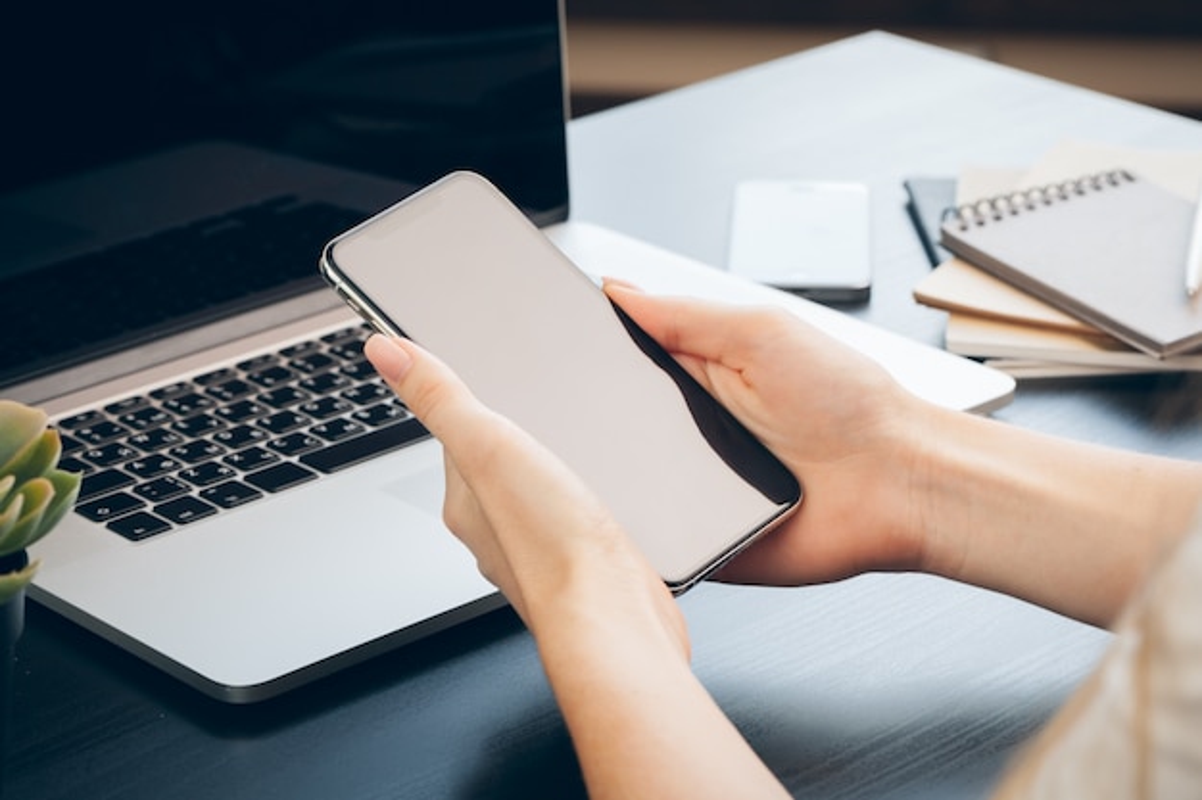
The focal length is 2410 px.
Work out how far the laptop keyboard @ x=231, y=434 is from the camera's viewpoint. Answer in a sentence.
The depth at the laptop keyboard @ x=231, y=434 is 889 millimetres.
